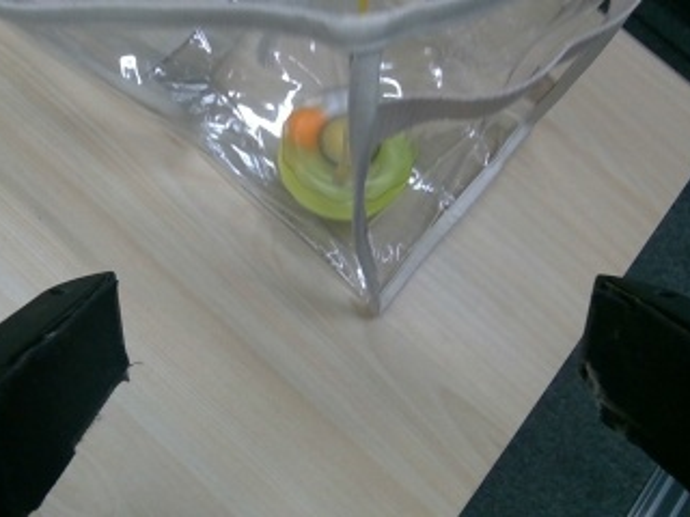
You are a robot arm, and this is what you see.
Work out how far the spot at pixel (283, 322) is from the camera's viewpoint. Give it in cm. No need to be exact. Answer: 31 cm
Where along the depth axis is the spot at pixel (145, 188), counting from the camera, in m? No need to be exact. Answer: 0.31 m
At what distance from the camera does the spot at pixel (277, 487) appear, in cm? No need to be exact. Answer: 29 cm
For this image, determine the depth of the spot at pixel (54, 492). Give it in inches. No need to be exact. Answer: 10 in
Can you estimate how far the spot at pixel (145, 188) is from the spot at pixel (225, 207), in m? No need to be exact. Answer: 0.06 m
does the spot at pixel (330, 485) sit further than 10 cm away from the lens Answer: yes
